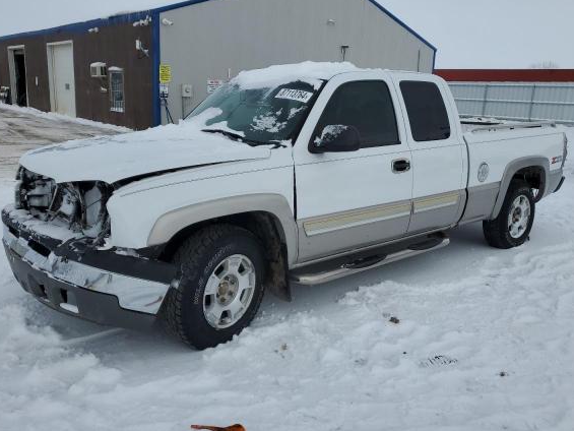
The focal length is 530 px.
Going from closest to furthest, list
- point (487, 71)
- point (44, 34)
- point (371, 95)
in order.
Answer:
point (371, 95), point (44, 34), point (487, 71)

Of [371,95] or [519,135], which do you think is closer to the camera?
[371,95]

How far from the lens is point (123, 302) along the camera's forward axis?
3150mm

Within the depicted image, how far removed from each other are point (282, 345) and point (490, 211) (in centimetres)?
306

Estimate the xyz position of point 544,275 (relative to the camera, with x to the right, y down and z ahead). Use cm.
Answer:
(250, 59, 514)

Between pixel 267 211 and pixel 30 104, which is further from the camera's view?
pixel 30 104

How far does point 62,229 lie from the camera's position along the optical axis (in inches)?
135

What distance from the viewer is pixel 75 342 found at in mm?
3678

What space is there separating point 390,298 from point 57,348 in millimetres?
2610

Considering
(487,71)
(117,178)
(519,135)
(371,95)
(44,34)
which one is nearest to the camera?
(117,178)

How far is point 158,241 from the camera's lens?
3171mm

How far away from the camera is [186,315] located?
11.1ft

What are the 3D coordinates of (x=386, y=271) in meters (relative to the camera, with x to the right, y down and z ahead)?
(0.99, 0.56, 5.25)

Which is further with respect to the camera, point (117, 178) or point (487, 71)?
point (487, 71)

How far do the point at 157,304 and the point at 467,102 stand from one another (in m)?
26.6

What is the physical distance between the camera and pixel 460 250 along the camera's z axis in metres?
6.04

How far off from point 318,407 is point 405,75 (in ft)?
9.77

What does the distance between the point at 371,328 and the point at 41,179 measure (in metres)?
2.62

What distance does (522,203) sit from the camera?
20.0 ft

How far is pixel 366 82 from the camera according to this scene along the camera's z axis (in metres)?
4.34

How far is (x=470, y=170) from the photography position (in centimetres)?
512

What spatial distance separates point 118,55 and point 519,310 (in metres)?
16.6

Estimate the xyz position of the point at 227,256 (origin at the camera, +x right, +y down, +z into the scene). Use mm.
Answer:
(-393, 270, 3495)
